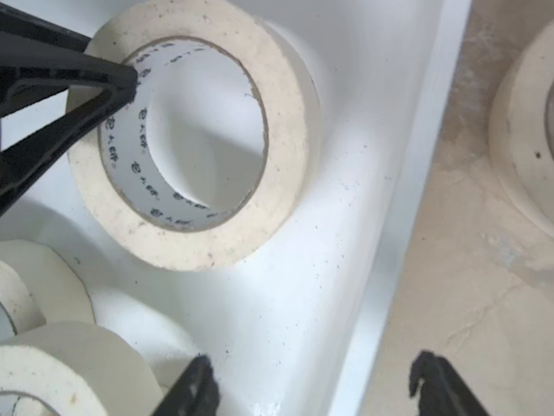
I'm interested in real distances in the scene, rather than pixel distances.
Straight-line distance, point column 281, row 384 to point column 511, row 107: 0.18 metres.
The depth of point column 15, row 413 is 0.25 metres.
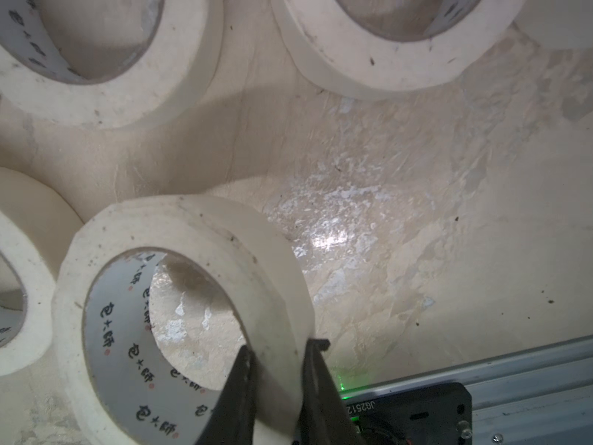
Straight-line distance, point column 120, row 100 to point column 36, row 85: 0.04 metres.
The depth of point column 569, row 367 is 0.23 metres.
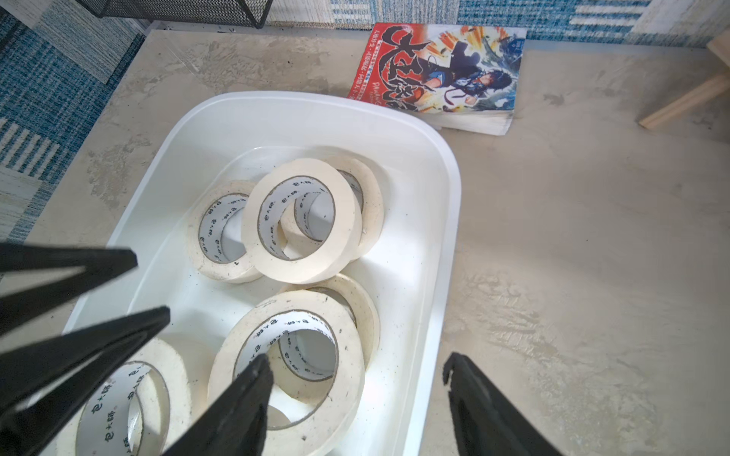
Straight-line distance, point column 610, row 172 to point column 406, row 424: 0.31 metres.
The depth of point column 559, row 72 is 0.32 metres.
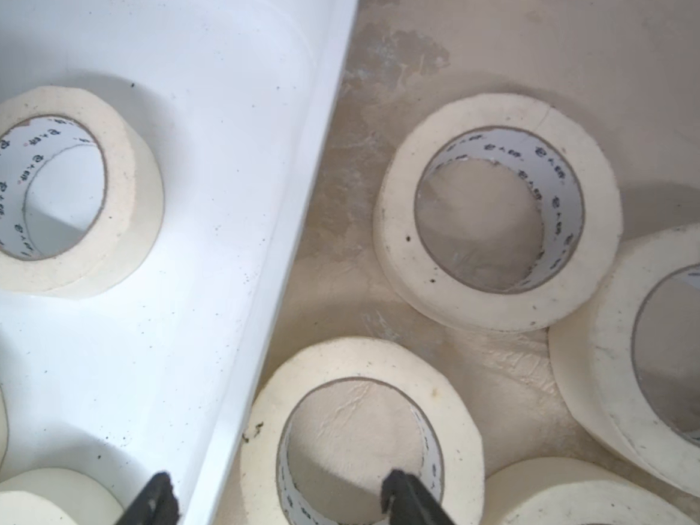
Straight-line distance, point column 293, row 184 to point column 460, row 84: 0.16 metres.
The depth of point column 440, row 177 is 0.26 metres.
